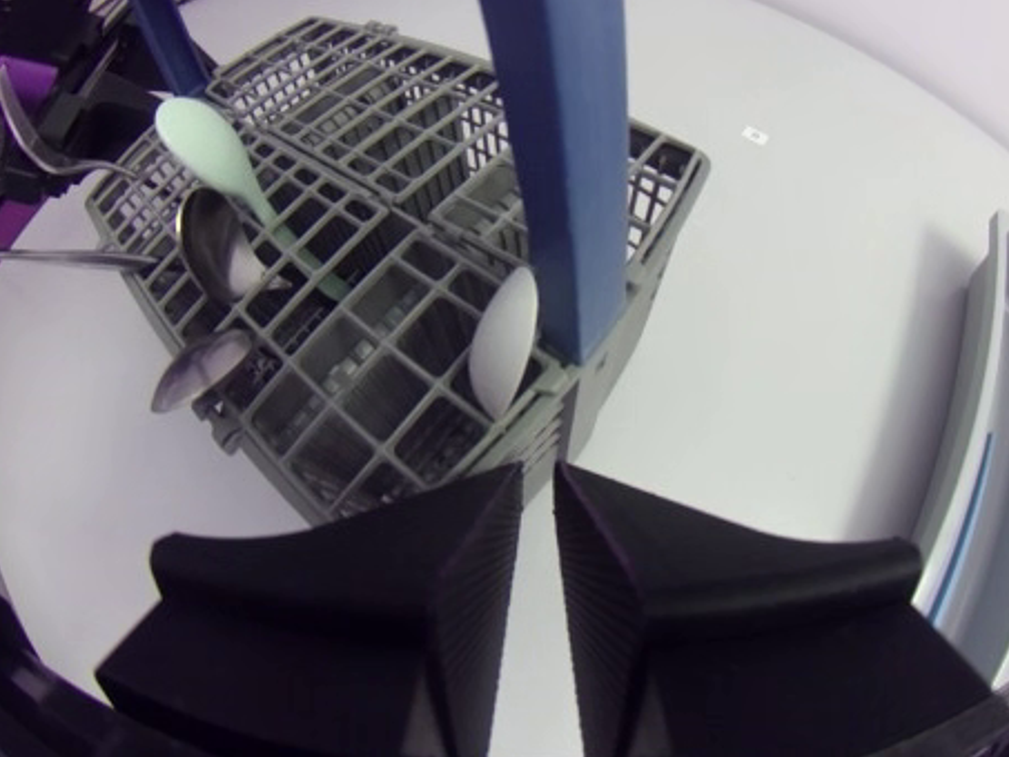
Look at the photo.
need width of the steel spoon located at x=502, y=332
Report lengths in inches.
0.5 inches.
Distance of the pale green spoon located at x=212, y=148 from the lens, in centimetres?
10.8 centimetres.
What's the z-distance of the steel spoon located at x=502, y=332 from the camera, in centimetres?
9.5 centimetres.
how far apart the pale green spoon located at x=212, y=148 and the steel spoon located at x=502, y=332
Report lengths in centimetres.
9.7 centimetres.
